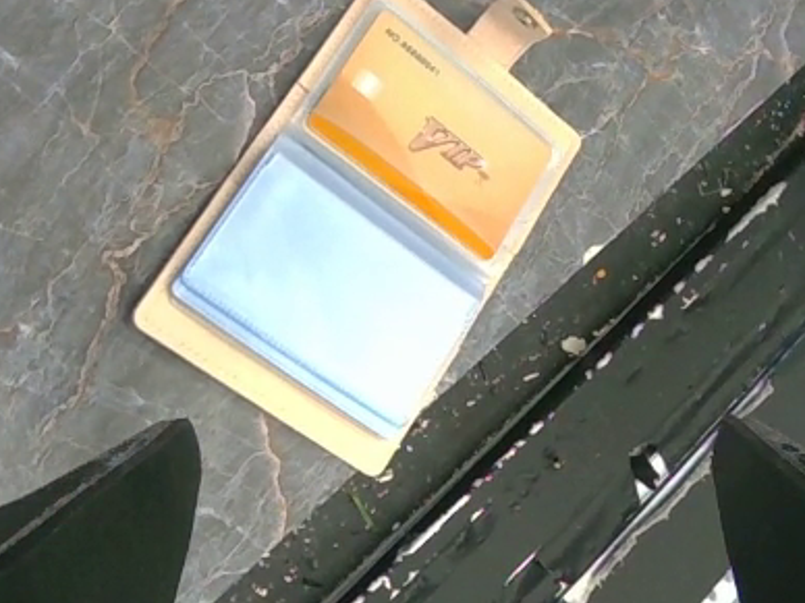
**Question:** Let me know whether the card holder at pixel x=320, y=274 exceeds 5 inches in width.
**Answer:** no

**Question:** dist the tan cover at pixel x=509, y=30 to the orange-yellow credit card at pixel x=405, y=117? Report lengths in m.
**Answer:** 0.056 metres

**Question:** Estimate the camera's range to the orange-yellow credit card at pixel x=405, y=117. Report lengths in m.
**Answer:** 0.326 metres

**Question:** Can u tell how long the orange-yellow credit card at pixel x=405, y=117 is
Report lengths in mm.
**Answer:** 85 millimetres

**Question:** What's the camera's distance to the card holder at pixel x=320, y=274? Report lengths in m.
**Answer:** 0.311 metres

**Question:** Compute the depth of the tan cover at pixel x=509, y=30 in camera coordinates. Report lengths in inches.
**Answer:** 13.5 inches

